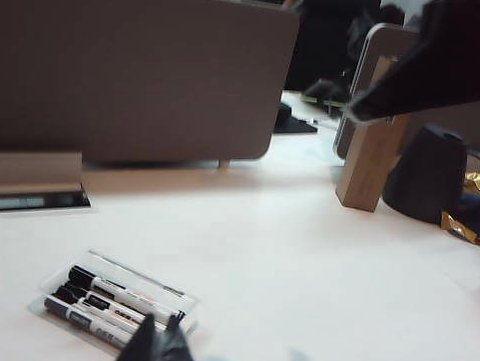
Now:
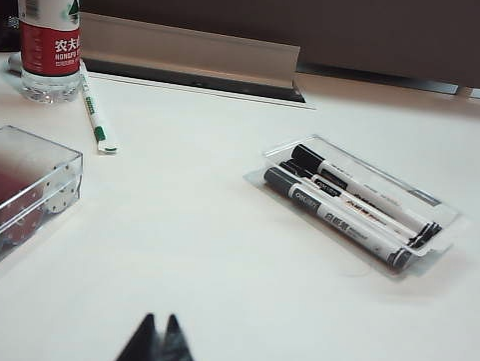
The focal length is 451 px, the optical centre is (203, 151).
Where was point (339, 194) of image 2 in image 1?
[108, 305]
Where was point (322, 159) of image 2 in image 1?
[94, 276]
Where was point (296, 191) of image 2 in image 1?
[71, 313]
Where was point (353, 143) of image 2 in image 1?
[129, 241]
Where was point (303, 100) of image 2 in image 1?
[88, 203]
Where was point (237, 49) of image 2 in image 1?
[20, 165]
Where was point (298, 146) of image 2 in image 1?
[73, 268]
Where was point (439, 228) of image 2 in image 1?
[183, 315]
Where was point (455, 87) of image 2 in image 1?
[216, 161]
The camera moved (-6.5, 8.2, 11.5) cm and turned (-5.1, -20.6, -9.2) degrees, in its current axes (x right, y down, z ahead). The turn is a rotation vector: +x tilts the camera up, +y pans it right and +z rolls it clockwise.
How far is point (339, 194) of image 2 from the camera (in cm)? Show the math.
In image 1: (108, 305)
Lens distortion: small
Without the rotation = (108, 305) rotated by (5.1, 20.6, 9.2) degrees = (252, 255)
Parallax in x = 252 - 339 = -87 px
Pixels from centre = 252 - 203 = 49 px
Depth = (focal length · move right - pixels from centre · move ahead) / parallax = (451 · (-6.5) - 49 · 11.5) / (-87) = (-2931.5 - 563.5) / (-87) = -3495 / (-87) = 40.2 cm
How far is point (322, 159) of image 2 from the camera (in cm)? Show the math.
In image 1: (94, 276)
Lens distortion: small
Without the rotation = (94, 276) rotated by (5.1, 20.6, 9.2) degrees = (244, 225)
Parallax in x = 244 - 322 = -78 px
Pixels from centre = 244 - 203 = 41 px
Depth = (focal length · move right - pixels from centre · move ahead) / parallax = (451 · (-6.5) - 41 · 11.5) / (-78) = (-2931.5 - 471.5) / (-78) = -3403 / (-78) = 43.6 cm
